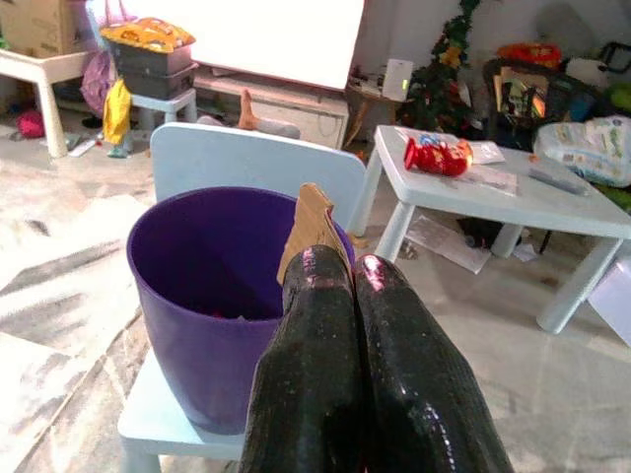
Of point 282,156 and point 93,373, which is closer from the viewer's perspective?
point 282,156

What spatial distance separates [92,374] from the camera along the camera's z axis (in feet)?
3.06

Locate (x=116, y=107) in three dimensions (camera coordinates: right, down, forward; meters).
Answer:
(-0.850, -0.527, 1.693)

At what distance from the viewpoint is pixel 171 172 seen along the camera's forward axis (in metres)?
0.67

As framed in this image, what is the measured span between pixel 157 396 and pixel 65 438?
366 mm

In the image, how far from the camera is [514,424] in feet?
3.36

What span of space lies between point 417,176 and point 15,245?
1.23 meters

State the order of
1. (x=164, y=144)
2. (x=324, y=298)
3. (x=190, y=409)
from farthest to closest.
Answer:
(x=164, y=144)
(x=190, y=409)
(x=324, y=298)

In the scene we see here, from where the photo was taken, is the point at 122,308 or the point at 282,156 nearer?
the point at 282,156

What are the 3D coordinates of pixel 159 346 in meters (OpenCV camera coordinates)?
(-0.187, 0.136, 0.471)

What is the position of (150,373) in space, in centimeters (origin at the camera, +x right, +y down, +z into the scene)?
(-27.5, 23.5, 65.6)

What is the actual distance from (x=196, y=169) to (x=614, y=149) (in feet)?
5.43

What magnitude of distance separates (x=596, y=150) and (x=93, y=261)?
188.6 cm

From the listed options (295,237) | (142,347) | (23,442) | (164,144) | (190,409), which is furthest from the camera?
(142,347)

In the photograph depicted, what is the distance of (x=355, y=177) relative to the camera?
27.33 inches

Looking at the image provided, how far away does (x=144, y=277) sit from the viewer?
485mm

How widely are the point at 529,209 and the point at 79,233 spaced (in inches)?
55.05

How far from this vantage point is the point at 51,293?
1106 mm

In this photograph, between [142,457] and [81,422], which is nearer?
[142,457]

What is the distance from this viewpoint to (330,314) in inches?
2.61

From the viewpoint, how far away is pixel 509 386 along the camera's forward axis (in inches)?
44.20

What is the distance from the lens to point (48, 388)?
2.928 ft

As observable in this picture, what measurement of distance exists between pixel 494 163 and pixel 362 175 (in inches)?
32.11
